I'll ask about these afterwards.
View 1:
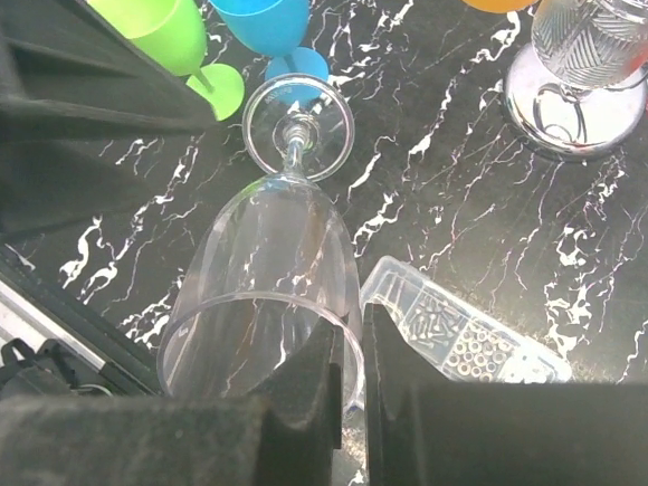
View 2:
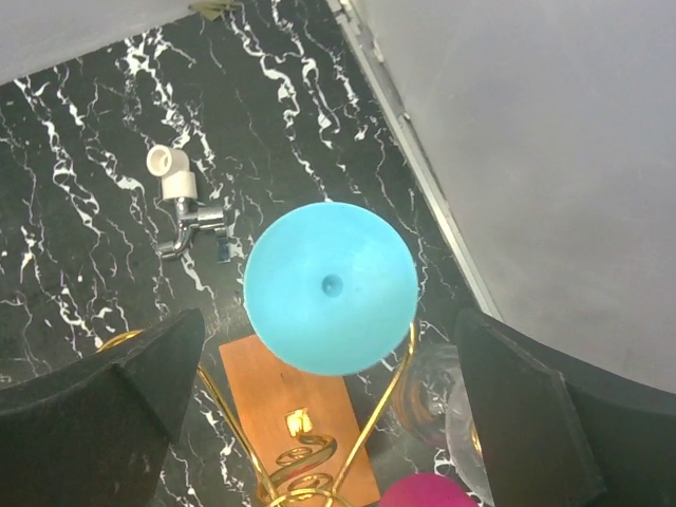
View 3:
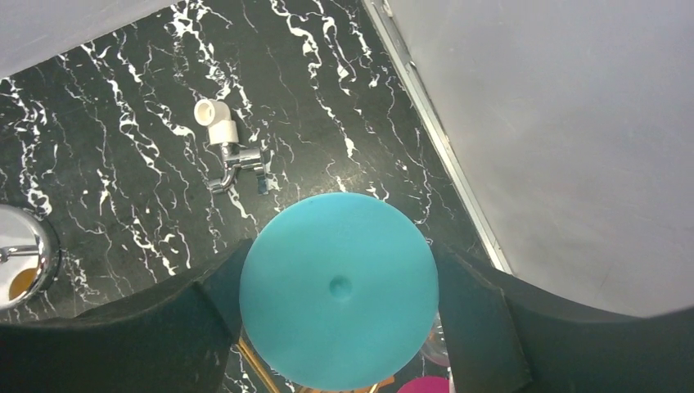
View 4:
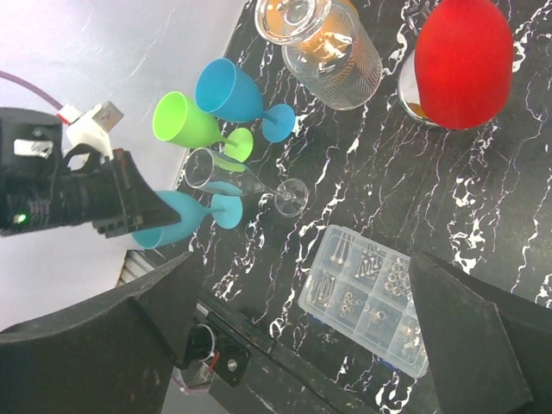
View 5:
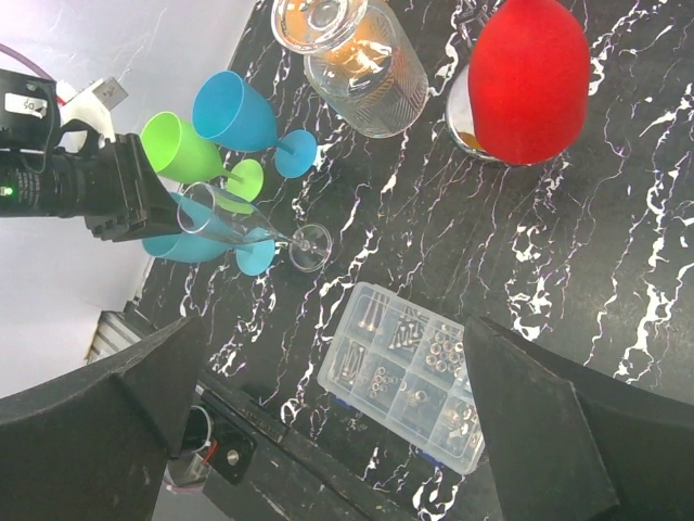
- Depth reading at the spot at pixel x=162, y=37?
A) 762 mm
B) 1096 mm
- A) 762 mm
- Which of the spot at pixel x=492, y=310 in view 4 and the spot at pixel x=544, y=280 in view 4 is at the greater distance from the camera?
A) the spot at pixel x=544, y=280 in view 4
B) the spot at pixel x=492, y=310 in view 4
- A) the spot at pixel x=544, y=280 in view 4
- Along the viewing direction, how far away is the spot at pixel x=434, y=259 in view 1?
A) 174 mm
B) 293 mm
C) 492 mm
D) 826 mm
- C) 492 mm
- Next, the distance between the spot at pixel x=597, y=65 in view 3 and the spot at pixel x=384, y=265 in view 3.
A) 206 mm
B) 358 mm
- A) 206 mm
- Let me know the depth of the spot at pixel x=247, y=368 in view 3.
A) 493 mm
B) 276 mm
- A) 493 mm
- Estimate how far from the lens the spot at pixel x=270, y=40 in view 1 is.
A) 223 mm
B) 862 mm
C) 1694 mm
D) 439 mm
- D) 439 mm
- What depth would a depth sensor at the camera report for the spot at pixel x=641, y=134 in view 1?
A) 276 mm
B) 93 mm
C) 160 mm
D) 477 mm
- D) 477 mm
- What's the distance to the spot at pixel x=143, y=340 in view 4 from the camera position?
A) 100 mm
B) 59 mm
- A) 100 mm
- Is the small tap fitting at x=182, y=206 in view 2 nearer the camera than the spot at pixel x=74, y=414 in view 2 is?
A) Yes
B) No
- B) No
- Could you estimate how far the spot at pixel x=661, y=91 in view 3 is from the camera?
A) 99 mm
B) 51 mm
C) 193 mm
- C) 193 mm
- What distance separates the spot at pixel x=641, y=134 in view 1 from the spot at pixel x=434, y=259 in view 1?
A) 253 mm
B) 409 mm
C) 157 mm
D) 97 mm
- A) 253 mm
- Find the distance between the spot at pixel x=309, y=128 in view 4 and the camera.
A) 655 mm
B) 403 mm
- A) 655 mm
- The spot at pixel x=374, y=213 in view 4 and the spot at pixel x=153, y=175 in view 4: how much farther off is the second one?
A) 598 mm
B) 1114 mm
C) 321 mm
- C) 321 mm
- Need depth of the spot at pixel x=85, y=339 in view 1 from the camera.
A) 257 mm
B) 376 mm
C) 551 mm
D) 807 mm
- C) 551 mm
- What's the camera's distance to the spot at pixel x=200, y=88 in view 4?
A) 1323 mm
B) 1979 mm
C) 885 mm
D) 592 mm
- D) 592 mm
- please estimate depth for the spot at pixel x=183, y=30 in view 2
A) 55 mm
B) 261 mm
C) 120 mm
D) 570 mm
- D) 570 mm
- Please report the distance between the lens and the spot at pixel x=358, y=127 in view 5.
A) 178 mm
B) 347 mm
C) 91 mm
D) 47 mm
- B) 347 mm
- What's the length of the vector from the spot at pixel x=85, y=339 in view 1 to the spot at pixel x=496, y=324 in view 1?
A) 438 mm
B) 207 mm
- A) 438 mm
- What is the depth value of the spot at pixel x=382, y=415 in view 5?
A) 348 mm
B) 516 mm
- B) 516 mm
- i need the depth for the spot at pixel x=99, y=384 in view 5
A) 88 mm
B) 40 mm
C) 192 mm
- A) 88 mm
